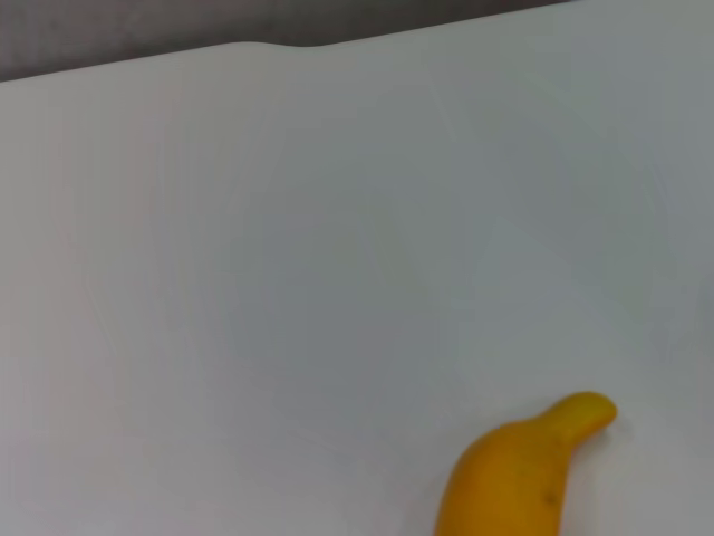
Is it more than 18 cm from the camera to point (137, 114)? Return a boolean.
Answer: True
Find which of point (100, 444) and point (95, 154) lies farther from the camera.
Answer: Point (95, 154)
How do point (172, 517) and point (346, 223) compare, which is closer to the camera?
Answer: Point (172, 517)
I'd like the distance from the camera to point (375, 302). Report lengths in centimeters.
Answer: Approximately 30 cm
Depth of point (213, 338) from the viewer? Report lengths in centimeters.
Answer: Approximately 29 cm
